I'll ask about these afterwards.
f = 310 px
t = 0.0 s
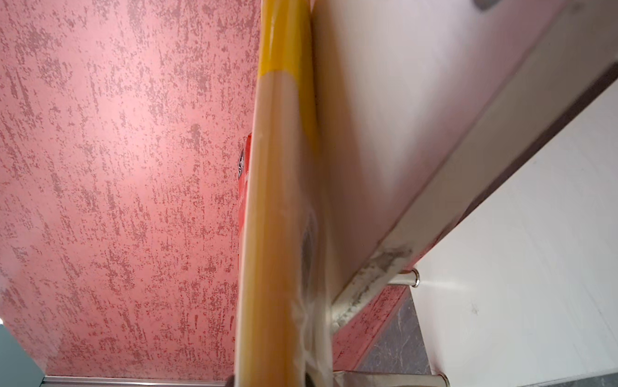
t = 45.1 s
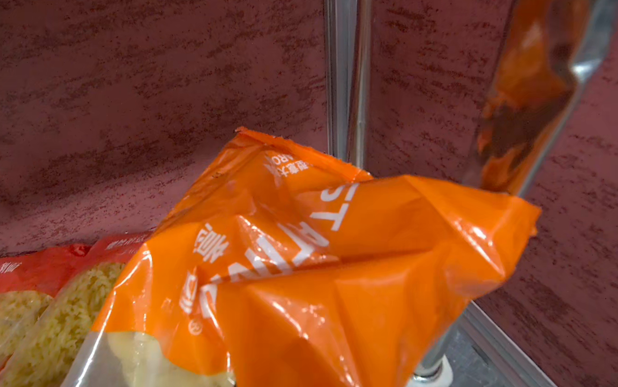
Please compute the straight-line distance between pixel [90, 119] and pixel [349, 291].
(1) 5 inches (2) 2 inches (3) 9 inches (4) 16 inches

(4) 16 inches

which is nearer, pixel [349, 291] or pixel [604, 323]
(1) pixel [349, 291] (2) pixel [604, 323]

(1) pixel [349, 291]

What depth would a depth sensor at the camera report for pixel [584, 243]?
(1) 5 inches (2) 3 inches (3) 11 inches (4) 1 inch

(3) 11 inches

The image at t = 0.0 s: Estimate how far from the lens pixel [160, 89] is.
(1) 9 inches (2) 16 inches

(2) 16 inches

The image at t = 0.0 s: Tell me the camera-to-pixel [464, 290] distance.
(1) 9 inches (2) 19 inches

(2) 19 inches

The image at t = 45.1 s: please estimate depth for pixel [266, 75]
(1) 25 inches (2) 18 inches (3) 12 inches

(2) 18 inches

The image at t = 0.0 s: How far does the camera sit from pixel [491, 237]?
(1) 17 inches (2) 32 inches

(1) 17 inches

